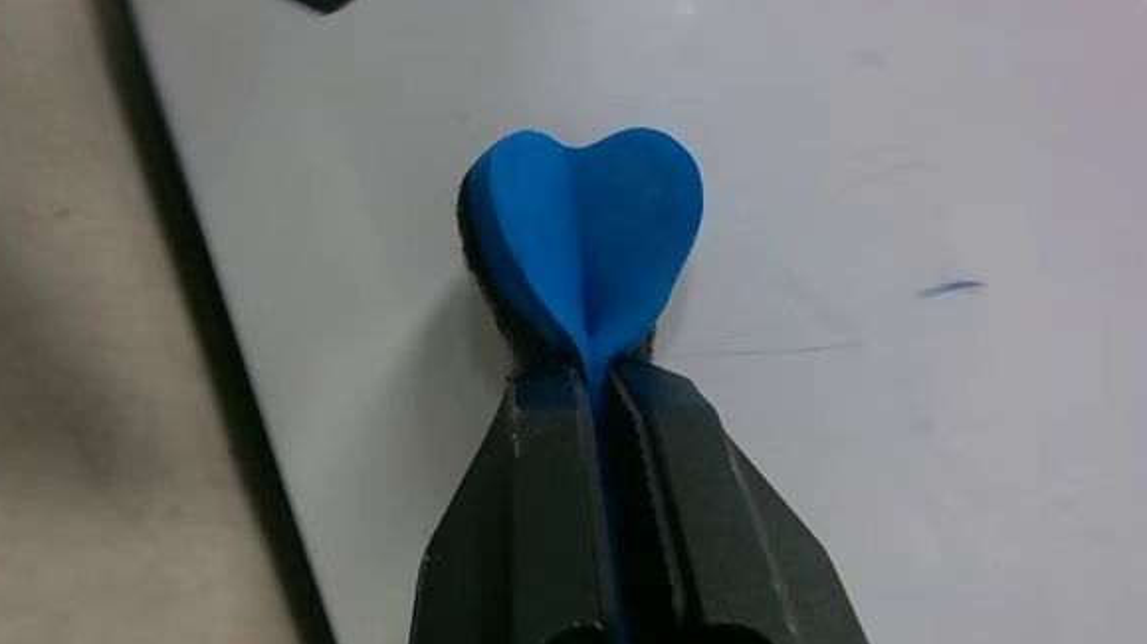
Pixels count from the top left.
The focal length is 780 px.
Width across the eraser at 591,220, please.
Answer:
That'd be about 0.034 metres.
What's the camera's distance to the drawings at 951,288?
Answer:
Looks like 0.110 metres.
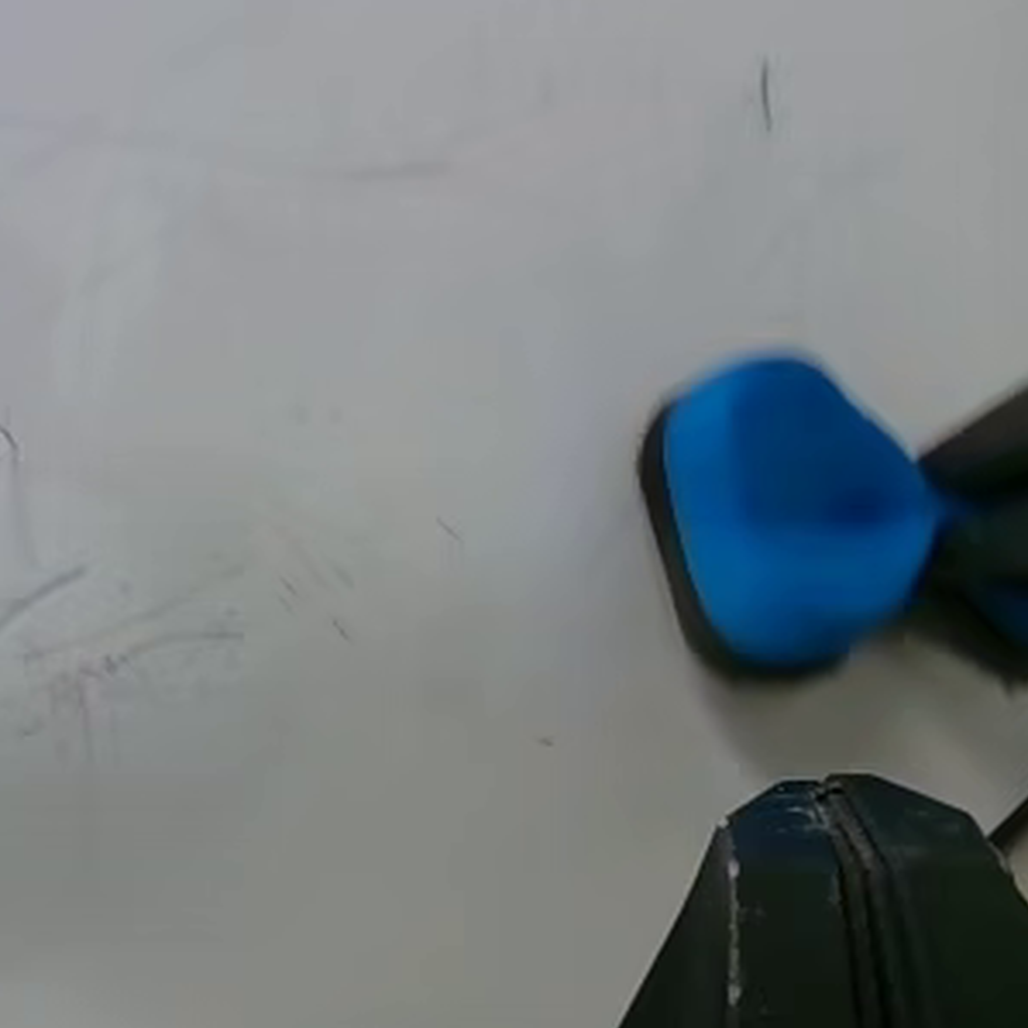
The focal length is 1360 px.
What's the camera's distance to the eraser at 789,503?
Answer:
Looks like 0.141 metres.
